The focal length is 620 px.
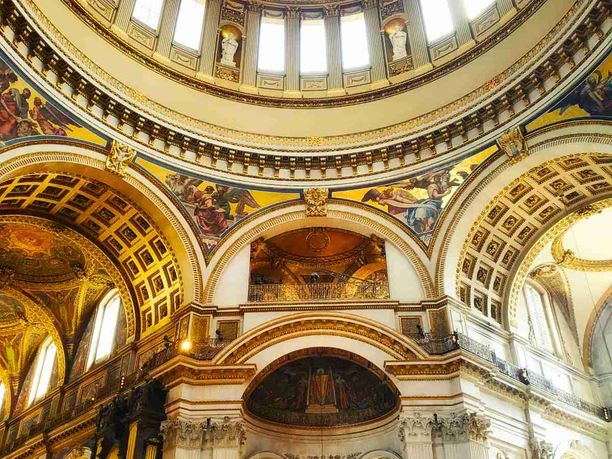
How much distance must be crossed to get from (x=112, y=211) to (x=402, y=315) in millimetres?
10489

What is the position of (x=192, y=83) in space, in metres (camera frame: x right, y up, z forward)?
(-4.36, 5.59, 23.64)

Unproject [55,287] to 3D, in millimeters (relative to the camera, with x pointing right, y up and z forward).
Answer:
(-10460, -2415, 25688)

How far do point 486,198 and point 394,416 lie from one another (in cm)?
770

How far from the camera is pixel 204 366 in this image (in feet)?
60.4

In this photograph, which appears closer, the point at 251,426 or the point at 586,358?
the point at 251,426

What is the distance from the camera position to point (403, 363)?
18.1m

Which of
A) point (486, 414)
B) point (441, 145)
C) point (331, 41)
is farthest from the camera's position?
point (331, 41)

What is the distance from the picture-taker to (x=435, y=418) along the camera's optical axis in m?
17.4

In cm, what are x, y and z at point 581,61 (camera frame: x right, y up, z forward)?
(784, 479, 1755)

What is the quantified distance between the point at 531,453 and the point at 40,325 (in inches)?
820

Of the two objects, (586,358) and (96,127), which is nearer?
(96,127)

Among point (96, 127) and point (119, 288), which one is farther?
point (119, 288)

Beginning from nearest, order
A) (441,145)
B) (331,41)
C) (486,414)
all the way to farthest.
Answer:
(486,414) < (441,145) < (331,41)

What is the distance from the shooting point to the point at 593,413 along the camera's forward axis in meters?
22.9

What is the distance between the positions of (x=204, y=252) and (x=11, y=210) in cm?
682

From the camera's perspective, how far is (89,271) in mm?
24688

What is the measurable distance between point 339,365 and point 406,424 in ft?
13.2

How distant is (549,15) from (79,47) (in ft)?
50.6

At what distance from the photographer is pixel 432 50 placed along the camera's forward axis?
23.9 metres

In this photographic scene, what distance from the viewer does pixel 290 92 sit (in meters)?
24.7

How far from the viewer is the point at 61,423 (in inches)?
904

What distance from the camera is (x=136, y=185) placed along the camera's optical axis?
20234mm
